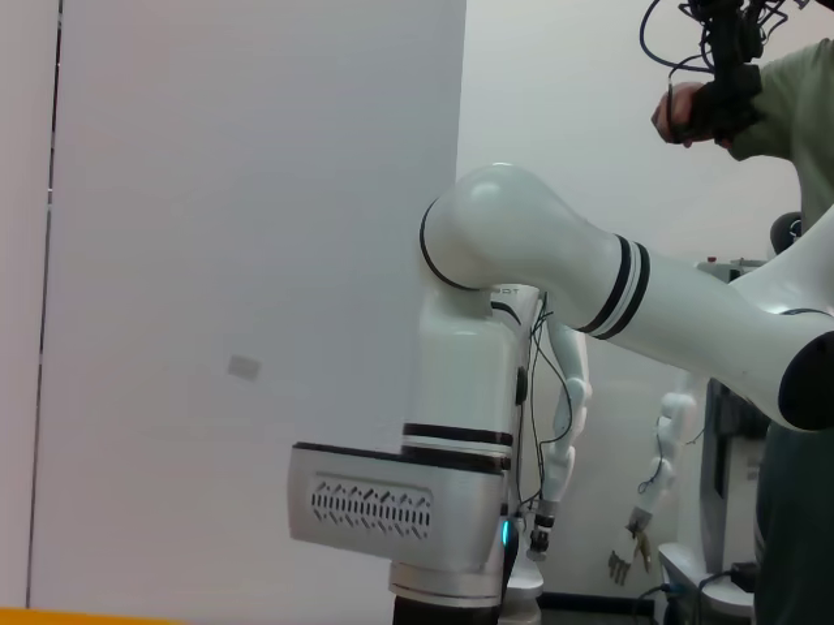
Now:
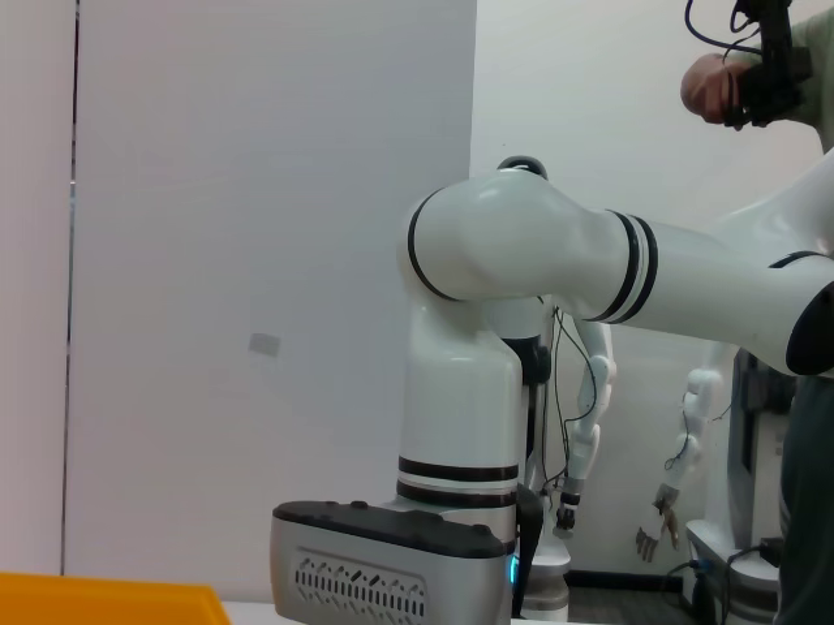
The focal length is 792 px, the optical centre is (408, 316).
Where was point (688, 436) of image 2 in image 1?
[662, 460]
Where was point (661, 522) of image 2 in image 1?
[634, 546]
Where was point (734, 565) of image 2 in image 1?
[705, 590]
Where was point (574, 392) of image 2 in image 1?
[549, 414]
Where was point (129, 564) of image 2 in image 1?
[97, 584]
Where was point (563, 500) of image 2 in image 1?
[537, 523]
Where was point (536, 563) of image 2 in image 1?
[512, 585]
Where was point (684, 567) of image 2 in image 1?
[656, 590]
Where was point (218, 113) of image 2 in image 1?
[202, 125]
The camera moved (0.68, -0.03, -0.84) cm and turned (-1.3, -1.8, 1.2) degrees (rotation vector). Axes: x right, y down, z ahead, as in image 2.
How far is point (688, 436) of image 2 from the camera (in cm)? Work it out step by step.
Same point in image 1: (662, 460)
Lens distortion: small
With the camera's turn undone = (662, 460) rotated by (1.3, 1.8, -1.2) degrees = (692, 437)
Disparity in x = 692 - 688 = 4 px, too small to triangulate
Depth by eye ≈ 246.4 cm
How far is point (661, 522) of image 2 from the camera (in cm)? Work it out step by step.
Same point in image 1: (634, 546)
Lens distortion: small
With the camera's turn undone = (634, 546) rotated by (1.3, 1.8, -1.2) degrees = (664, 524)
Disparity in x = 664 - 661 = 3 px, too small to triangulate
Depth by eye ≈ 252.8 cm
